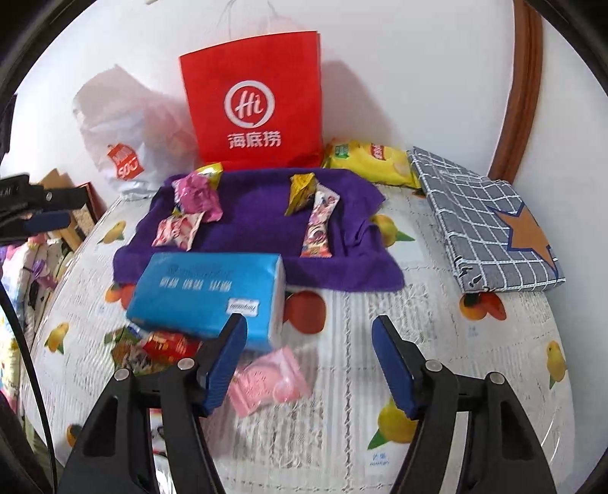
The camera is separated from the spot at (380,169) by three hundred ninety millimetres.
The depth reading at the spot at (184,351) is one hundred fifty-five millimetres.
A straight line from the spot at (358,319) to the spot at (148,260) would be two hundred sixty-eight millimetres long.
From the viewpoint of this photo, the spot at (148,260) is two hundred fifty-three millimetres away.
